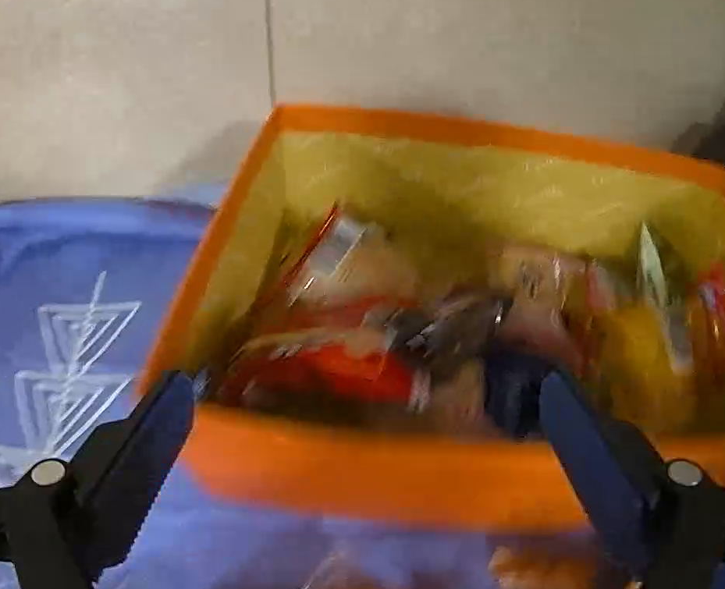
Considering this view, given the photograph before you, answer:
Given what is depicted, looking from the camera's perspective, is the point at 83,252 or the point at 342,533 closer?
the point at 342,533

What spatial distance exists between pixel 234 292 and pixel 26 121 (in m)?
0.251

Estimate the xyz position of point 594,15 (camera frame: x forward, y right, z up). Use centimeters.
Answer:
(30.4, 18.8, 21.9)

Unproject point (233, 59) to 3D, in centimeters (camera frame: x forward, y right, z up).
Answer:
(30.4, -9.3, 16.6)

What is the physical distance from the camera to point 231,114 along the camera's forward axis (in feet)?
1.103

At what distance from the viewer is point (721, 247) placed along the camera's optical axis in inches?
10.96

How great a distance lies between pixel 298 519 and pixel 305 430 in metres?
0.115

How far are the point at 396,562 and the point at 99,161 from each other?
1.184 ft

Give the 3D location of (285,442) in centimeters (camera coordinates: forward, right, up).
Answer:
(14.5, -2.4, -4.7)

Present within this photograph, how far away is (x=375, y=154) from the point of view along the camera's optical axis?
30.6 cm

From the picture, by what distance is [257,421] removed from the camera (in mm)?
148

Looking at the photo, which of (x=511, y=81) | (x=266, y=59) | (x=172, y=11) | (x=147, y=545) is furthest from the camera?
(x=511, y=81)

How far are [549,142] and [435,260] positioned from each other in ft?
0.391

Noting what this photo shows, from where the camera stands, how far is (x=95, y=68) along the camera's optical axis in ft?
0.933

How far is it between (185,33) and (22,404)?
0.280 meters

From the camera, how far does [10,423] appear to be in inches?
9.78

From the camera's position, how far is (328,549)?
0.223m

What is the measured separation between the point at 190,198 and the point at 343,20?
18.8cm

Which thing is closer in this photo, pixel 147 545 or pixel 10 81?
pixel 147 545

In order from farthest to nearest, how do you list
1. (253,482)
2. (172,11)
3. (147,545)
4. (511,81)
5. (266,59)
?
(511,81) > (266,59) > (172,11) > (147,545) > (253,482)

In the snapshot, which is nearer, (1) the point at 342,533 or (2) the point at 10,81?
(1) the point at 342,533

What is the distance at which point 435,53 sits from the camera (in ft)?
1.054

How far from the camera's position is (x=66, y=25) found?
9.96 inches
